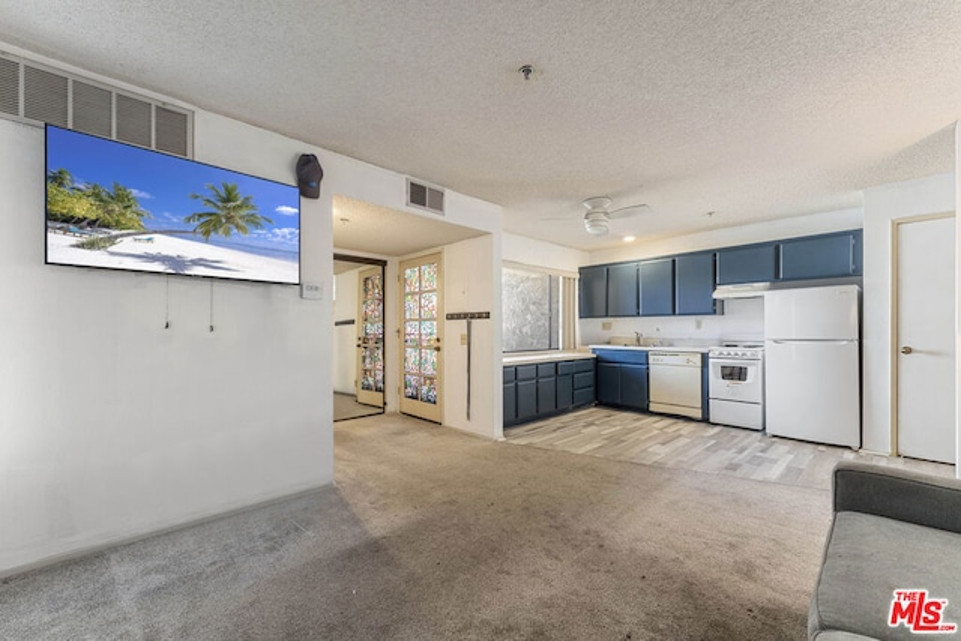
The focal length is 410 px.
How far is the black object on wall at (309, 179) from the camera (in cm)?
294.3
